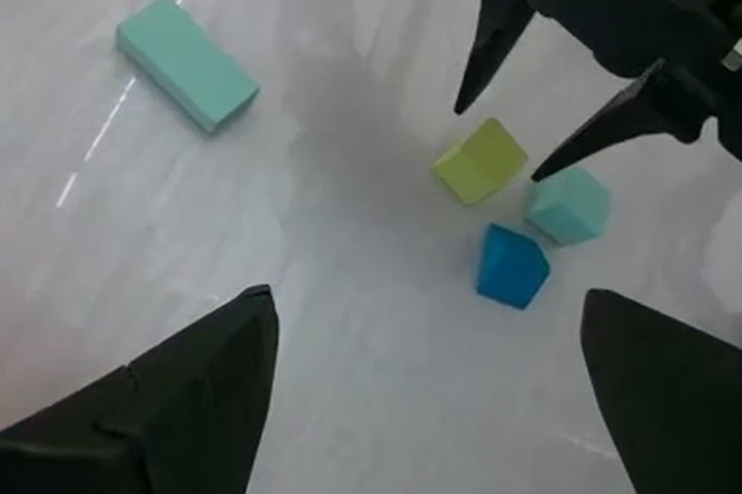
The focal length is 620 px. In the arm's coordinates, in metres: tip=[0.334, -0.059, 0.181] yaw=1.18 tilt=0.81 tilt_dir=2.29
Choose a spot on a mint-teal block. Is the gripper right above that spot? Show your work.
Mint-teal block: pixel (166, 44)
Going straight down, the gripper lands at: (226, 384)
Offset right in the picture ≈ -0.044 m
Offset up in the picture ≈ 0.138 m
Picture right, in the arm's axes = (cos(yaw), sin(yaw)) = (cos(1.18), sin(1.18)) = (0.381, 0.925)
Picture up, in the arm's axes = (-sin(yaw), cos(yaw)) = (-0.925, 0.381)
Move = offset right × picture right + offset up × picture up = -0.044 × (0.381, 0.925) + 0.138 × (-0.925, 0.381) = (-0.144, 0.012) m
Goal = tip + move = (0.334, -0.059) + (-0.144, 0.012) = (0.190, -0.047) m
Length of the move = √((-0.144)² + 0.012²) = 0.144 m
Lined up (within 0.02 m)? 0.144 ≥ 0.02, so no
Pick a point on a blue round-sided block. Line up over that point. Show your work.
Blue round-sided block: pixel (514, 269)
Going straight down, the gripper lands at: (226, 384)
Offset right in the picture ≈ 0.134 m
Offset up in the picture ≈ 0.058 m
Picture right, in the arm's axes = (cos(yaw), sin(yaw)) = (cos(1.18), sin(1.18)) = (0.381, 0.925)
Picture up, in the arm's axes = (-sin(yaw), cos(yaw)) = (-0.925, 0.381)
Move = offset right × picture right + offset up × picture up = 0.134 × (0.381, 0.925) + 0.058 × (-0.925, 0.381) = (-0.003, 0.146) m
Goal = tip + move = (0.334, -0.059) + (-0.003, 0.146) = (0.331, 0.087) m
Length of the move = √((-0.003)² + 0.146²) = 0.146 m
Lined up already (within 0.02 m)? 0.146 ≥ 0.02, so no
